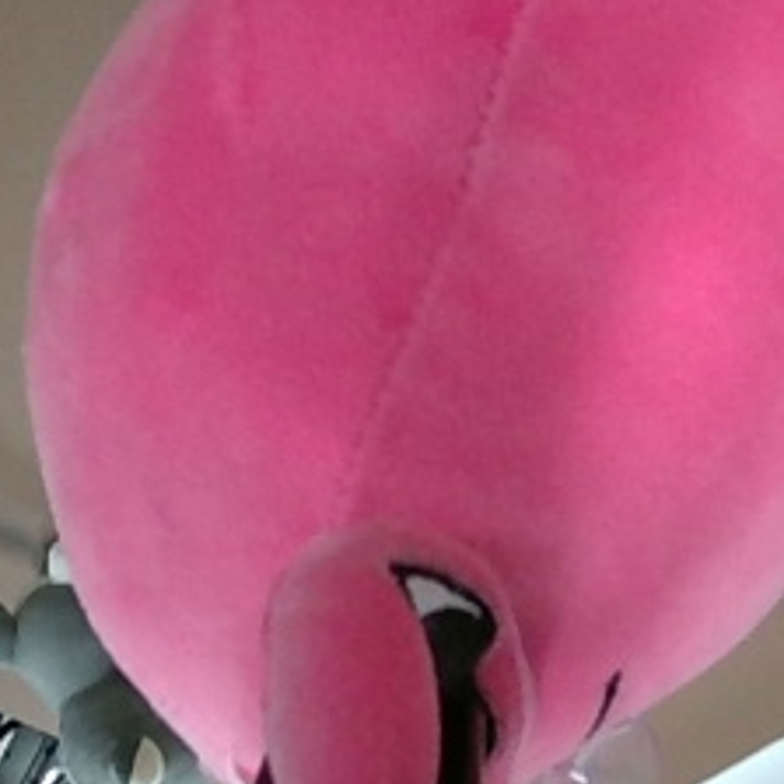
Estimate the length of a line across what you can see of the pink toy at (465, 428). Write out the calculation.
True span: about 12.0 cm
Endpoints: (65, 144), (747, 629)
Apparent span = sqrt((747 - 65)^2 + (629 - 144)^2) = 837 px
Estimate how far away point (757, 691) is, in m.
0.915
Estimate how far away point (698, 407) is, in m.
0.166
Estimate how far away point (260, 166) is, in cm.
17.4
